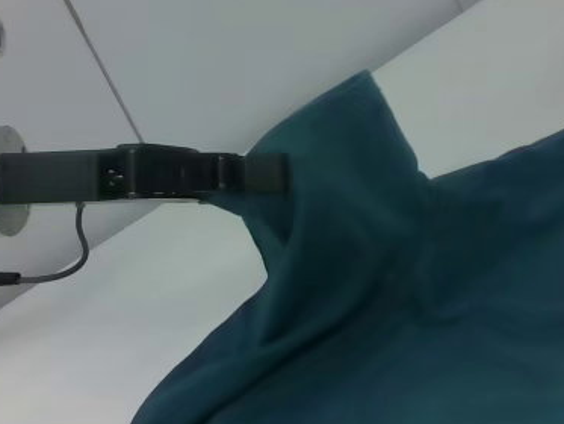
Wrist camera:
the surface at <298, 55> depth from viewpoint = 0.961 m.
nearer of the surface at <260, 339> and the surface at <558, 353> = The surface at <558, 353>.
camera range to the surface at <176, 258> = 0.775 m.
